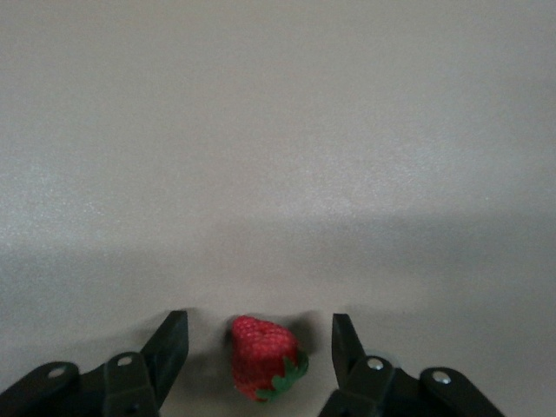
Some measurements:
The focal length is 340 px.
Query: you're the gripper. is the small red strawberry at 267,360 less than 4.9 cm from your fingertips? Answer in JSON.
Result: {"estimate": true}
